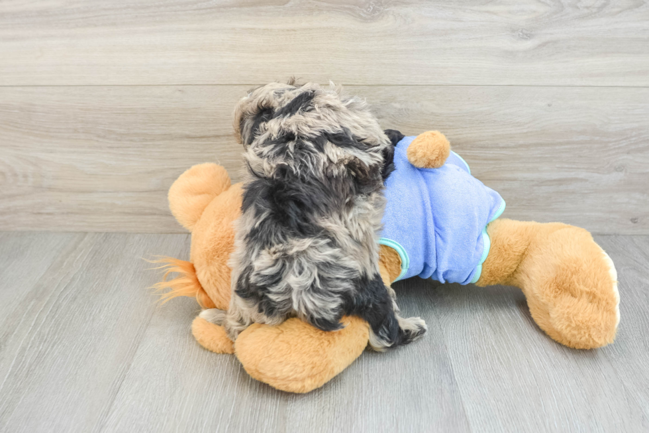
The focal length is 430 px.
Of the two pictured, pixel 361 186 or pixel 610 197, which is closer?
pixel 361 186

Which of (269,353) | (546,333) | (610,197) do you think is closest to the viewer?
(269,353)

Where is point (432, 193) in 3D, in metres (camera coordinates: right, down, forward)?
(0.17, -0.04, 0.69)

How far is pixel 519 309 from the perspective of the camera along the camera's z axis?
0.81m

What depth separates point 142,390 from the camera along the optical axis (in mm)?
665

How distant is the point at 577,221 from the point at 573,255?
0.36 metres

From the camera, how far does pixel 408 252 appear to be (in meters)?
0.69

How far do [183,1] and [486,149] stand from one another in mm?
677

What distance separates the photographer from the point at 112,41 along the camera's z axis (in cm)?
86

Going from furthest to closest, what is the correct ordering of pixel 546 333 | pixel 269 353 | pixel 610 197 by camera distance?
1. pixel 610 197
2. pixel 546 333
3. pixel 269 353

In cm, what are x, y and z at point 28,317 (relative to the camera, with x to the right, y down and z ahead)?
(-56, 19, 82)

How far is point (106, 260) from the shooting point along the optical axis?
98 centimetres

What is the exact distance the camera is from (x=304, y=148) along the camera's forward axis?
594 mm

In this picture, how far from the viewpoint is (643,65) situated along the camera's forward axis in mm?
849

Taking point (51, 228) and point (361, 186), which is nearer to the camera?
point (361, 186)

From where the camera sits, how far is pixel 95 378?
27.2 inches

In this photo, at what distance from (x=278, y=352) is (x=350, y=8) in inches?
24.4

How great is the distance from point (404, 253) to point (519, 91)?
1.48 ft

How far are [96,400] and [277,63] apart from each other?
0.66 metres

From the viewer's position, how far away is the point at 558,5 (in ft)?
2.62

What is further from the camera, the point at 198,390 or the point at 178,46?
the point at 178,46

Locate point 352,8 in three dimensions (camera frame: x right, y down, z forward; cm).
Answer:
(5, -39, 80)

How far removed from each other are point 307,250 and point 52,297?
62 cm
